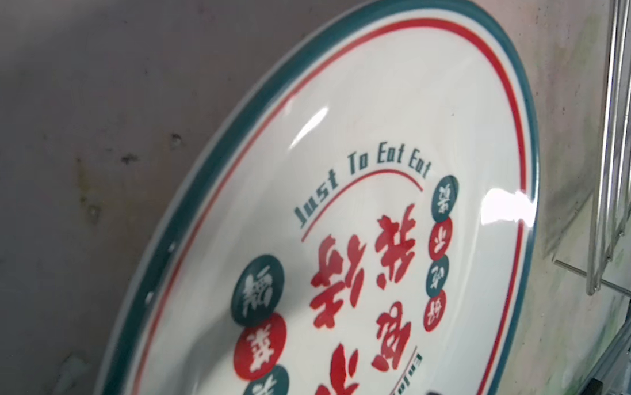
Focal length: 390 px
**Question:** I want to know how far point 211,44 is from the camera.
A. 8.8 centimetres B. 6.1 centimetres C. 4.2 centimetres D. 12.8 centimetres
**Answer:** A

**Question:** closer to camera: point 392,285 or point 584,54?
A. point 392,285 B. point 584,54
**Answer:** A

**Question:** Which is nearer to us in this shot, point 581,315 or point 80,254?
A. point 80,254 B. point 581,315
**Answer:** A

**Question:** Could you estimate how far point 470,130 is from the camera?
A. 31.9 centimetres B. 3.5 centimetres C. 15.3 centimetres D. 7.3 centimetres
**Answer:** C

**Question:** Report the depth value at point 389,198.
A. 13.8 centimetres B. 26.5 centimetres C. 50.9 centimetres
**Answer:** A

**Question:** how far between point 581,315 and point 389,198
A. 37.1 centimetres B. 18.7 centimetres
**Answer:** A

